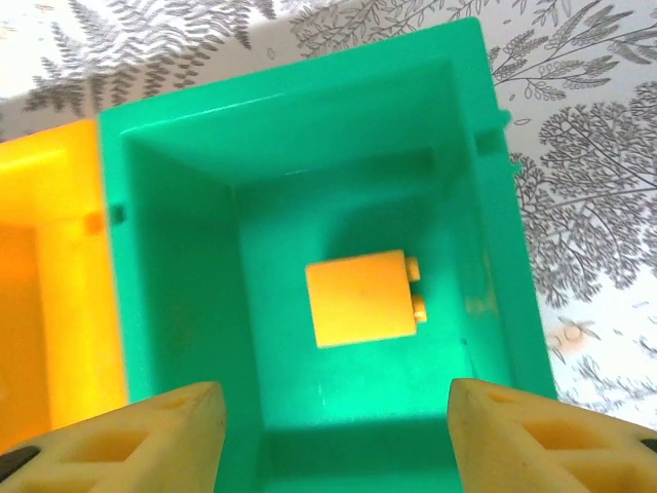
Q: Give me the range from the camera to the green bin at (176,258).
a) 33.3 centimetres b) 13.7 centimetres c) 21.3 centimetres d) 52.0 centimetres
A: b
Q: Which one is more distant from the lens: pixel (438,179) or pixel (205,75)?
a) pixel (438,179) b) pixel (205,75)
A: b
Q: hey which is further back, pixel (219,109) or pixel (238,369)
a) pixel (238,369) b) pixel (219,109)
A: a
Q: Can you tell how much farther the camera is from pixel (41,89) than from pixel (167,340)?
a) 73.0 centimetres b) 38.3 centimetres c) 10.6 centimetres d) 20.1 centimetres
A: c
Q: How far is pixel (525,100) from me, looking through this camera?
a) 69.0 centimetres b) 43.7 centimetres c) 27.7 centimetres d) 17.6 centimetres
A: d
Q: how far the green bin at (176,258) from pixel (167,340)
a) 1.5 centimetres b) 2.8 centimetres
A: b
